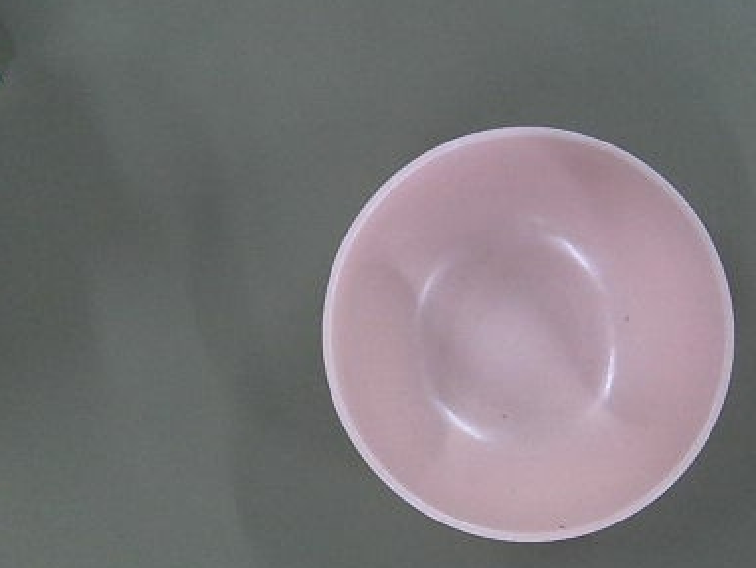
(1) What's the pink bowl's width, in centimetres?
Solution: 13.4 cm
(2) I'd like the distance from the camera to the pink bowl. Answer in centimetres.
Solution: 35.0 cm
